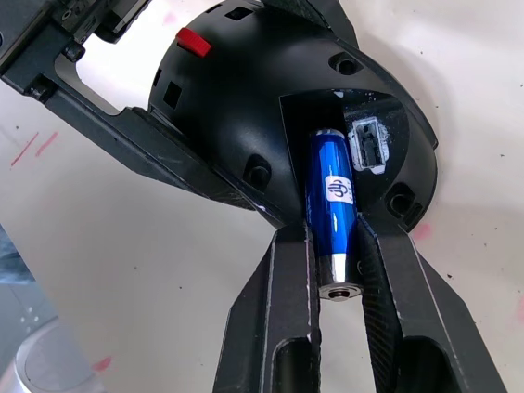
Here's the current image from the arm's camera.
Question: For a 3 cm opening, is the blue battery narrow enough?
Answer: Yes

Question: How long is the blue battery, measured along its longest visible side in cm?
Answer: 4.7

